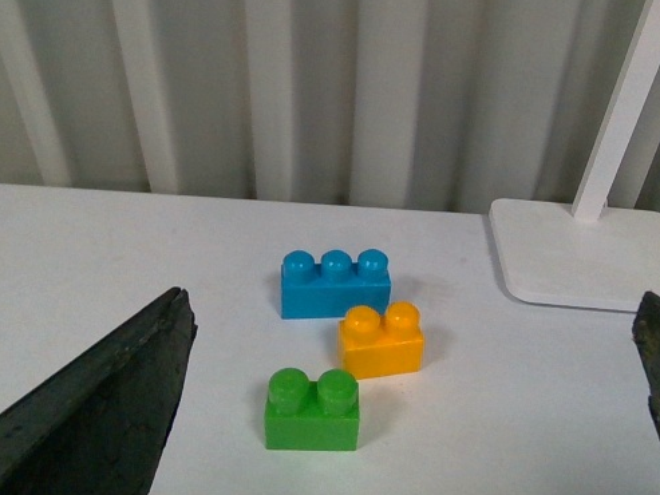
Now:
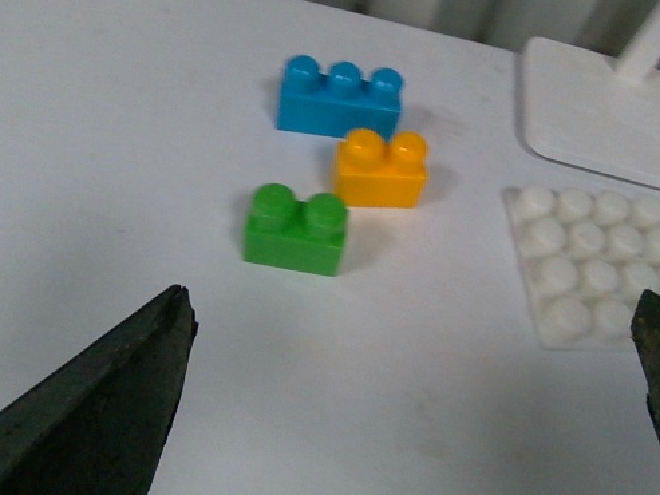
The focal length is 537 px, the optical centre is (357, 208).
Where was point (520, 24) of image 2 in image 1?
[482, 190]
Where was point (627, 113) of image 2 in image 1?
[592, 249]
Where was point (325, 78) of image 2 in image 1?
[320, 266]
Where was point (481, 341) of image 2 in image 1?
[506, 492]
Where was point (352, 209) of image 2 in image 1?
[361, 381]
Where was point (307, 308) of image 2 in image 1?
[333, 486]
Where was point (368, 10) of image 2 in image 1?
[348, 200]
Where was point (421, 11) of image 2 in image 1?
[393, 194]
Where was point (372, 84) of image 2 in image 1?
[361, 265]
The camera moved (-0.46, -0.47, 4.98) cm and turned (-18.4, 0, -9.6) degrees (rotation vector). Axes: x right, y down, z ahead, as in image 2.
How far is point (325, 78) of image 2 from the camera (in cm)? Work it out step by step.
In image 1: (320, 266)
Lens distortion: small
With the camera's turn undone = (320, 266) rotated by (18.4, 0, 9.6) degrees = (325, 85)
Parallax in y = 85 − 78 = 7 px, too small to triangulate
Estimated depth ≈ 41.4 cm
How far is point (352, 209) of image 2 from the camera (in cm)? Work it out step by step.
In image 1: (361, 381)
Lens distortion: small
With the camera's turn undone = (361, 381) rotated by (18.4, 0, 9.6) degrees = (347, 202)
Parallax in y = 202 − 209 = -7 px, too small to triangulate
Estimated depth ≈ 40.1 cm
